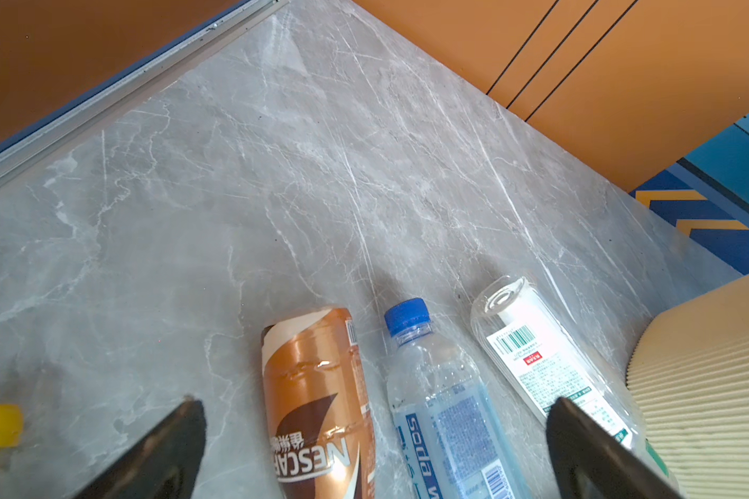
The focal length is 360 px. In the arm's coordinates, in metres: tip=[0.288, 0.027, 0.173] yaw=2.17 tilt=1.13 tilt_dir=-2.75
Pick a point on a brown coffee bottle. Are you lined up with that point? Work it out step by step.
Brown coffee bottle: pixel (316, 400)
Spot straight below the gripper: (282, 456)
Gap right in the image: about 0.012 m
Gap up in the image: about 0.022 m
Image right, in the arm's axes = (cos(yaw), sin(yaw)) = (cos(2.17), sin(2.17)) = (-0.564, 0.826)
Image up, in the arm's axes = (-sin(yaw), cos(yaw)) = (-0.826, -0.564)
Move = gap right * image right + gap up * image up = 0.012 * (-0.564, 0.826) + 0.022 * (-0.826, -0.564) = (-0.025, -0.002) m
New position = tip + move = (0.288, 0.027) + (-0.025, -0.002) = (0.263, 0.025) m
Length of the move = sqrt((-0.025)^2 + (-0.002)^2) = 0.025 m
Lined up (within 0.02 m)? 0.025 >= 0.02, so no
